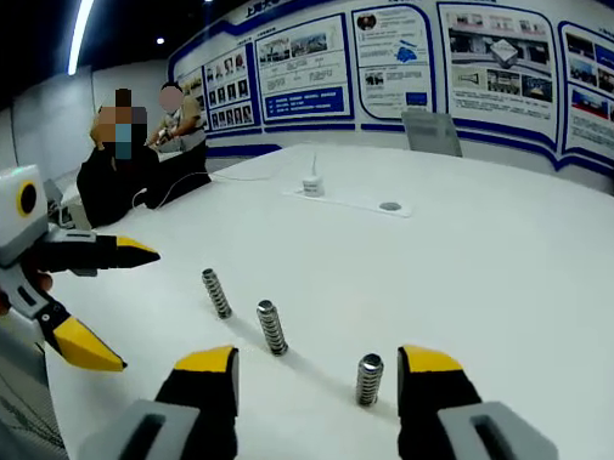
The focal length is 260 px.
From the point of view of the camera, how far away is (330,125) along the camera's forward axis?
2383 millimetres

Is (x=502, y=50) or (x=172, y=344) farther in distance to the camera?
(x=502, y=50)

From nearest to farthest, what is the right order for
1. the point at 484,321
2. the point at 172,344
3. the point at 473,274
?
the point at 484,321
the point at 172,344
the point at 473,274

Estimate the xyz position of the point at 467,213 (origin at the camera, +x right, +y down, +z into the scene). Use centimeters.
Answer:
(29.8, -3.2, 40.9)

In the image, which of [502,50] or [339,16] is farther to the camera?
[339,16]

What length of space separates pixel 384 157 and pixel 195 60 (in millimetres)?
3835

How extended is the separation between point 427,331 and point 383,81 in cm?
219.4

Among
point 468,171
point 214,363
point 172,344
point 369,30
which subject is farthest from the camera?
point 369,30

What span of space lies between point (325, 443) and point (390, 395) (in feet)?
0.205

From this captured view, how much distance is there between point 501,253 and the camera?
0.288 meters

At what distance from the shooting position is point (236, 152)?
343.2 centimetres

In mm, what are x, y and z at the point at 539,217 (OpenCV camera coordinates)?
(466, -25, 356)

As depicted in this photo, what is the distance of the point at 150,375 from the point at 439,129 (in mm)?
1595

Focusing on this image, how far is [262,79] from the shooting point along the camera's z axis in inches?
101.16

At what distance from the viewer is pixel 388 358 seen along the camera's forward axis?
18.8 cm

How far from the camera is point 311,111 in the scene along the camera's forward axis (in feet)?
7.942

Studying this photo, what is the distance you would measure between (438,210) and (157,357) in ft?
1.584

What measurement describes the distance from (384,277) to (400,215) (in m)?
0.176

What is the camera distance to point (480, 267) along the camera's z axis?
0.270 m

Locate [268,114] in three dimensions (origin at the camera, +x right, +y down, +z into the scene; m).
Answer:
(-0.469, -1.357, 2.775)

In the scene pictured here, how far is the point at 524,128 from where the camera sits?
1.288 metres

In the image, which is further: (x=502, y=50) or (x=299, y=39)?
(x=299, y=39)

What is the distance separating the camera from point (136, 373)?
18.2 centimetres
